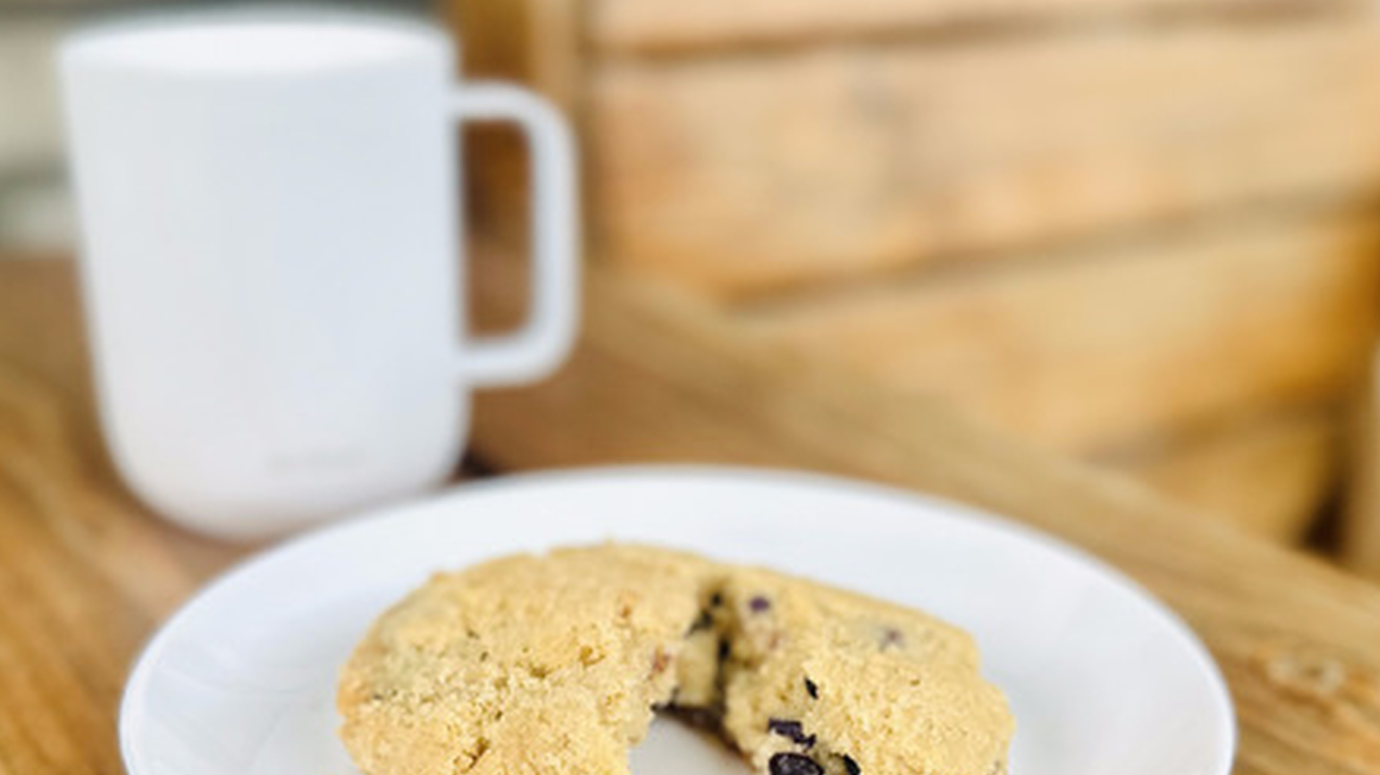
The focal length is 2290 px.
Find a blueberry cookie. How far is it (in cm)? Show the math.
Position in the image: (691, 647)
Edge pixels: (338, 685), (1006, 716)
Apparent span = √((1006 - 338)² + (716 - 685)²) = 669 px
True span ≈ 10.7 cm
Depth = focal length · true span / apparent span = 2290 · 10.7 / 669 = 36.6 cm
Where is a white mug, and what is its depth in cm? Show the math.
Position in the image: (291, 259)
Edge pixels: (259, 14), (329, 511)
Apparent span = √((329 - 259)² + (511 - 14)²) = 502 px
True span ≈ 10.1 cm
Depth = focal length · true span / apparent span = 2290 · 10.1 / 502 = 46.1 cm
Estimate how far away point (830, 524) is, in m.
0.446
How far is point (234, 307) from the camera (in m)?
0.456
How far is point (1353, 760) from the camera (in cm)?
38.9
